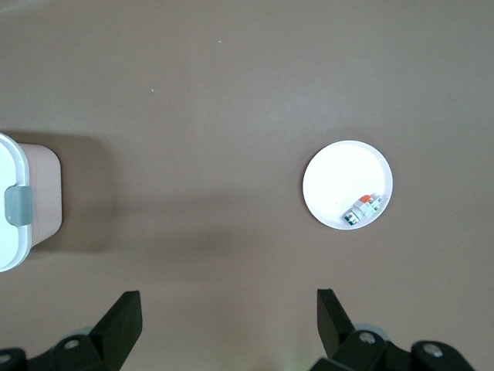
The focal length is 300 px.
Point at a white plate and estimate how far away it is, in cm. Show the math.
Position in the image: (339, 174)
Edge pixels: (302, 185), (392, 185)
Span in pixels = 392 − 302 = 90 px
Physical span ≈ 18.7 cm
Distance from the camera = focal length × physical span ÷ span in pixels = 300 × 18.7 ÷ 90 = 62.3 cm
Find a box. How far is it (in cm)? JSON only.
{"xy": [11, 204], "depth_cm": 47.4}
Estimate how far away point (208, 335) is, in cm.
67.5
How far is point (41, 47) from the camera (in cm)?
59.7
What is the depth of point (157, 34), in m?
0.594
